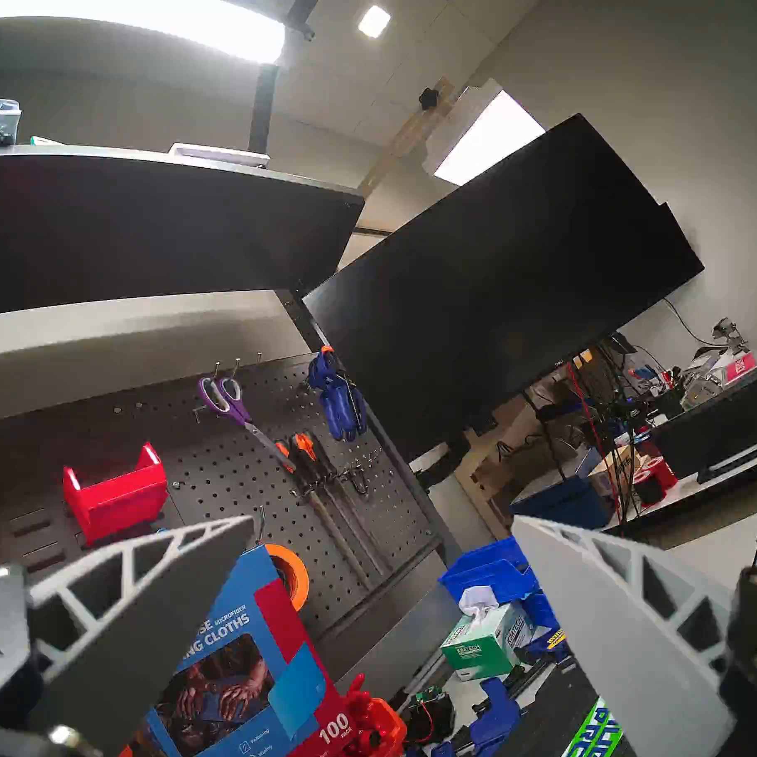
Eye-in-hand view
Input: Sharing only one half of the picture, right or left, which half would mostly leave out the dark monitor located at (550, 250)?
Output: left
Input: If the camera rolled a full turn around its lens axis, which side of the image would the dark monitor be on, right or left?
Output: right
